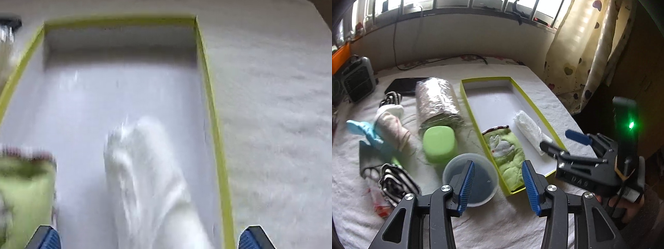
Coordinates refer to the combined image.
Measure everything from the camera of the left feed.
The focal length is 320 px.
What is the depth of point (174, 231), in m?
0.155
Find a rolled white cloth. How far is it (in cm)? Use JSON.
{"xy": [157, 202], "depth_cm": 16.6}
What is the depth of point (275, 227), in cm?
18.3
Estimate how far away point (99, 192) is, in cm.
20.3
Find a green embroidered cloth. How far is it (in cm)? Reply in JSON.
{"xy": [4, 202], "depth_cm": 15.7}
